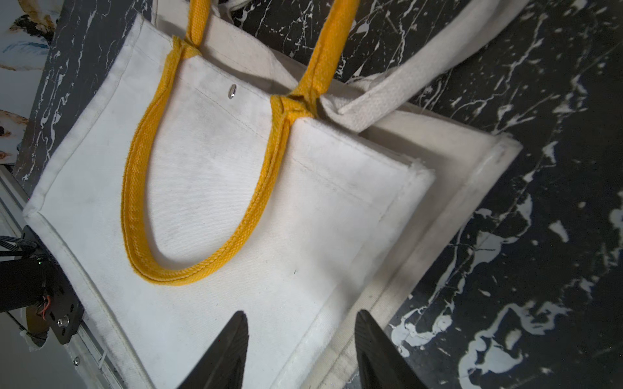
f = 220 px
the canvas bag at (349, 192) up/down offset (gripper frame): up by 1.4 in
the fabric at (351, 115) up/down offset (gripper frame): up by 2.8 in
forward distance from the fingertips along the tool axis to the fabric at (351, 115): 2.7 in
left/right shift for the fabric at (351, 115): right by 1.0 in
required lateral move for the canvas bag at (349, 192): right
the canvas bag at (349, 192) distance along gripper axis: 1.9 in
